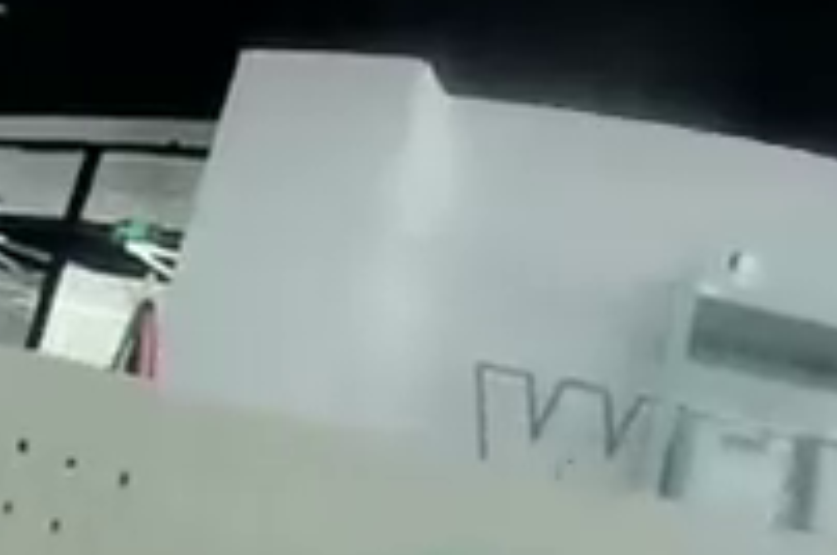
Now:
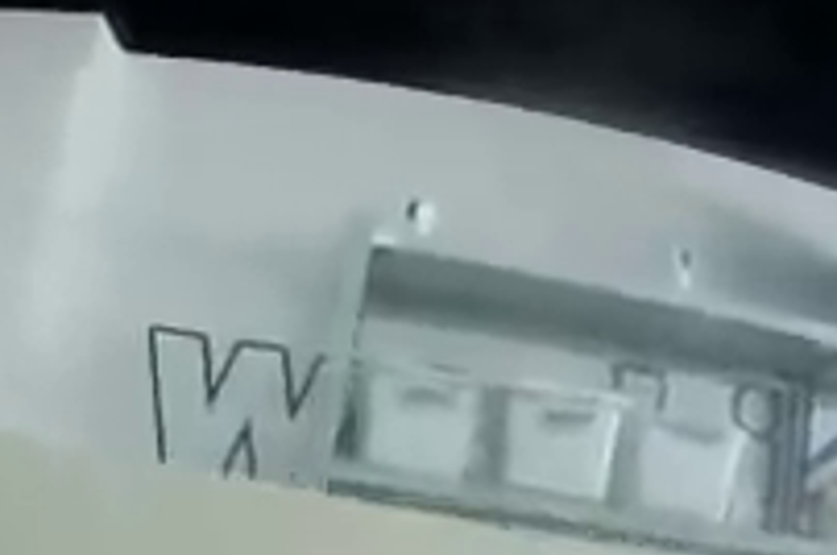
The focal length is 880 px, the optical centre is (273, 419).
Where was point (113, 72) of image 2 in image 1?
[438, 113]
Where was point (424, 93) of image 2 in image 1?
[734, 140]
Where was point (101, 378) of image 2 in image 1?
[430, 411]
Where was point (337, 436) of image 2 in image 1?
[660, 479]
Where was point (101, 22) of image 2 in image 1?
[423, 66]
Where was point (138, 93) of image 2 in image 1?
[463, 134]
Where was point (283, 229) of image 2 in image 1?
[606, 273]
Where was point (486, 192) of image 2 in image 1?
[800, 243]
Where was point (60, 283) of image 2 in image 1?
[392, 318]
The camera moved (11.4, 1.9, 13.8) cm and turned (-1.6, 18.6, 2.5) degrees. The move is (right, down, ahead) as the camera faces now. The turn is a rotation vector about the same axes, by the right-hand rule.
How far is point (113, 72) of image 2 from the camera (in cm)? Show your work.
Same point in image 1: (438, 113)
Lens distortion: too large to triangulate
Depth ~ 278.7 cm
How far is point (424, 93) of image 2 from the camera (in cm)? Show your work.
Same point in image 1: (734, 140)
Lens distortion: too large to triangulate
Depth ~ 269.7 cm
